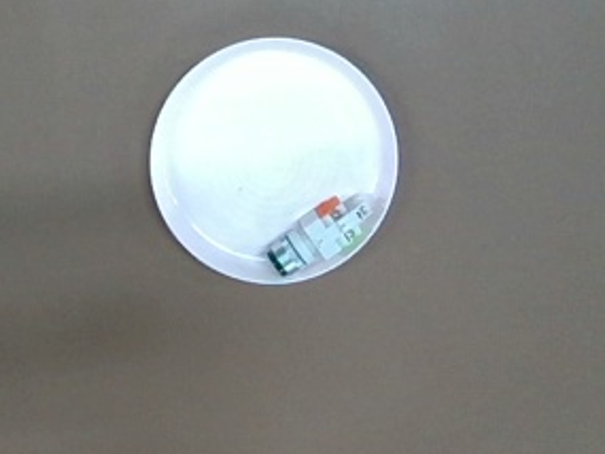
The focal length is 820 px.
teleop here, will the white plate fit between the pads at 29 centimeters open? Return a boolean.
Answer:
True
